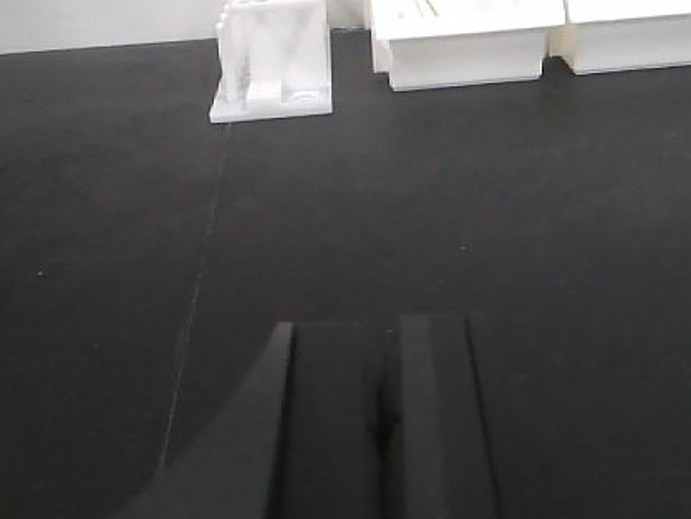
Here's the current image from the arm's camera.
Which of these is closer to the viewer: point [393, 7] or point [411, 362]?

Point [411, 362]

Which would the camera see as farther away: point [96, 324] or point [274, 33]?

Point [274, 33]

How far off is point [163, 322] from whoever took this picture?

Roughly 437 mm

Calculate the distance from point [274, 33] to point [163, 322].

Roughly 307 mm

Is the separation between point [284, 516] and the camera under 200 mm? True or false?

True

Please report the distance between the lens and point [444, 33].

Roughly 642 mm

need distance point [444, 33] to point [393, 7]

Roughly 52 mm

